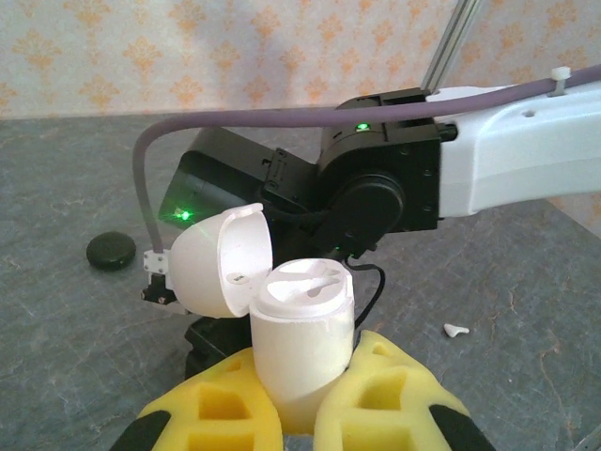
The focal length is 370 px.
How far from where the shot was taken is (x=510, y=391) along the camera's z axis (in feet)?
1.297

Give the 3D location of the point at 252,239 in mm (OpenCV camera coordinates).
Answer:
(-12, 3, 98)

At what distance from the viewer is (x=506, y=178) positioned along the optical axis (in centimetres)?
18.6

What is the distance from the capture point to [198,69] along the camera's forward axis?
659 millimetres

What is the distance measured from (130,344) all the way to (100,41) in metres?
0.468

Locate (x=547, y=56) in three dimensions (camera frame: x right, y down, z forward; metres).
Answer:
(0.505, -0.339, 0.733)

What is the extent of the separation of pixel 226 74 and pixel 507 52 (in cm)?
60.6

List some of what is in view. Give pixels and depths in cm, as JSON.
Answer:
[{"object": "black round disc", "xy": [111, 251], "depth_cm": 39.8}, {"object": "charging case", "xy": [302, 339], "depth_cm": 6.6}]

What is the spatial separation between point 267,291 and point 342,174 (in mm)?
127

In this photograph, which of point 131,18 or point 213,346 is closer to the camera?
point 213,346

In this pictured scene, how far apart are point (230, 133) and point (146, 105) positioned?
50.3cm

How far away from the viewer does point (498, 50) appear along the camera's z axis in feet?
2.662

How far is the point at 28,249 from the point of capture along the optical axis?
0.396m

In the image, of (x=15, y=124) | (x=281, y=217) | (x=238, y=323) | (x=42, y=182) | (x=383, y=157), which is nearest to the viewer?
(x=383, y=157)

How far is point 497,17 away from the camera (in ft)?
2.617

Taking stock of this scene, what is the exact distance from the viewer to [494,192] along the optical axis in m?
0.191

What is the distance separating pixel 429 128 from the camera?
0.596 feet

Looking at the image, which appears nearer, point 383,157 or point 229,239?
point 229,239
